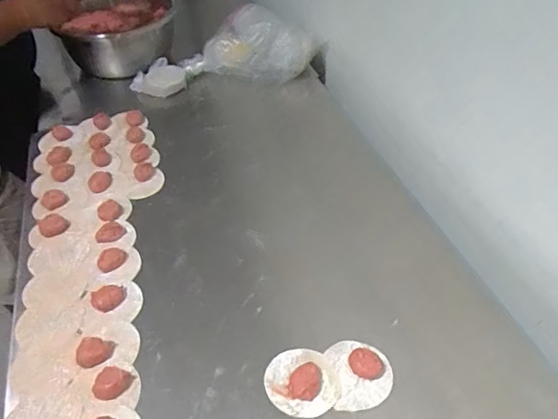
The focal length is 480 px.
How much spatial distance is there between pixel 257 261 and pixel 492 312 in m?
0.313

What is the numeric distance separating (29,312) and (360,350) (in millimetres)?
435

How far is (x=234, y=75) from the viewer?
1.100 m

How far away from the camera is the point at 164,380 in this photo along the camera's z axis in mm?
556

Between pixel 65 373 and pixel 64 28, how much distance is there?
2.501 ft

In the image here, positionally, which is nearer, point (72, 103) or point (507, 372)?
point (507, 372)

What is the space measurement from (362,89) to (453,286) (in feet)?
1.425

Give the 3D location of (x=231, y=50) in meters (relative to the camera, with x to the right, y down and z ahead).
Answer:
(-0.103, -0.342, 1.035)

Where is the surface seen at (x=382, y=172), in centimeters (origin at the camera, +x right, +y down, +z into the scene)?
(17.9, -6.4, 83.2)

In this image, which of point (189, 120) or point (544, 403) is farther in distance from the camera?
point (189, 120)

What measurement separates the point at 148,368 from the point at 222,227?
0.238 m

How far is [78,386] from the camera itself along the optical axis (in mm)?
557

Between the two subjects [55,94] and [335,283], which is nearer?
[335,283]

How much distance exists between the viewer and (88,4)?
47.63 inches

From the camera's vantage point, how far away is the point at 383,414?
1.708ft

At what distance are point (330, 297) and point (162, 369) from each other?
0.228m

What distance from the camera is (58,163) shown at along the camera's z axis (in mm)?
877

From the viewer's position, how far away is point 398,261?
661 mm

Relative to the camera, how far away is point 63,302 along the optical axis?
25.42 inches

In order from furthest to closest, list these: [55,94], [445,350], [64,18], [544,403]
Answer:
[55,94]
[64,18]
[445,350]
[544,403]

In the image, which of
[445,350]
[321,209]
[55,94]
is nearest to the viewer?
[445,350]

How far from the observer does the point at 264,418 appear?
52.6 cm

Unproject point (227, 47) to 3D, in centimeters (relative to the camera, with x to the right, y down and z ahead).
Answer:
(-11.0, -34.6, 102.8)
